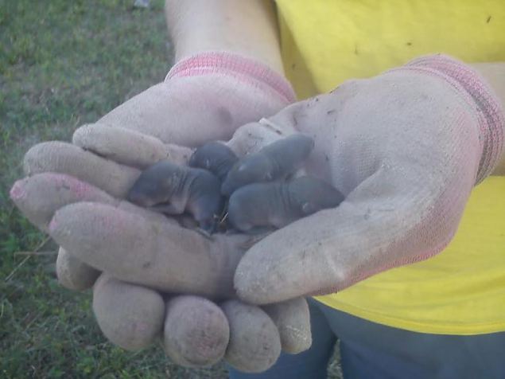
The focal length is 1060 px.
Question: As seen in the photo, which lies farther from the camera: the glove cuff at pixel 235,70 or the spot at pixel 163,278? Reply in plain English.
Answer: From the camera's viewpoint, the farther of the glove cuff at pixel 235,70 and the spot at pixel 163,278 is the glove cuff at pixel 235,70.

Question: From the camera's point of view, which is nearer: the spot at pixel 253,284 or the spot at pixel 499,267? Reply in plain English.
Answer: For the spot at pixel 253,284 versus the spot at pixel 499,267, closer to the camera is the spot at pixel 253,284.

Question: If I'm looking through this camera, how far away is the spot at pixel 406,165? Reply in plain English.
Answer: Seen from the camera, the spot at pixel 406,165 lies at a depth of 514 mm.

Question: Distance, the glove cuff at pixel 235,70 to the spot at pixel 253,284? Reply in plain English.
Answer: The direct distance between the glove cuff at pixel 235,70 and the spot at pixel 253,284 works out to 190 mm.

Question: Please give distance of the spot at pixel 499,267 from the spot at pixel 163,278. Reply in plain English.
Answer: The spot at pixel 163,278 lies at a distance from the spot at pixel 499,267 of about 212 mm.

